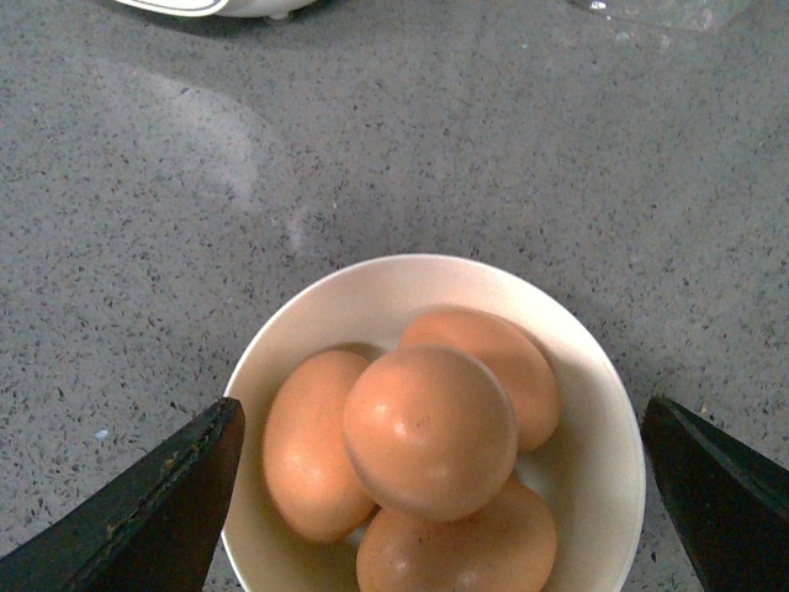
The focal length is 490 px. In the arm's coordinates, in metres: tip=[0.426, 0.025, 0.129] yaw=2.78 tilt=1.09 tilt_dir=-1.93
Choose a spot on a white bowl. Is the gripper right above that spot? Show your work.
White bowl: pixel (363, 292)
Where the gripper would land: (433, 417)
Gap right in the picture ≈ -0.019 m
Gap up in the picture ≈ 0.053 m
Picture right, in the arm's axes = (cos(yaw), sin(yaw)) = (cos(2.78), sin(2.78)) = (-0.935, 0.354)
Picture up, in the arm's axes = (-sin(yaw), cos(yaw)) = (-0.354, -0.935)
Move = gap right · picture right + gap up · picture up = -0.019 · (-0.935, 0.354) + 0.053 · (-0.354, -0.935) = (-0.001, -0.056) m
Goal = tip + move = (0.426, 0.025) + (-0.001, -0.056) = (0.425, -0.031) m
Distance to move = √((-0.001)² + (-0.056)²) = 0.056 m
Lined up (within 0.02 m)? 0.056 ≥ 0.02, so no
